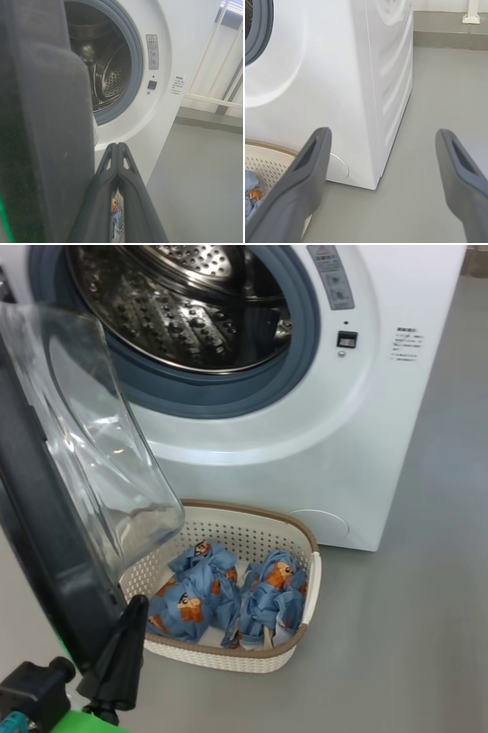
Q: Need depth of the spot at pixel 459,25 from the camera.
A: About 105.2 centimetres.
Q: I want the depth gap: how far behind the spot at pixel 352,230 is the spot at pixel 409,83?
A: About 23.6 centimetres.
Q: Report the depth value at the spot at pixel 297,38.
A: About 39.9 centimetres.
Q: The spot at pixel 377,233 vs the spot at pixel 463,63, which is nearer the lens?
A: The spot at pixel 377,233.
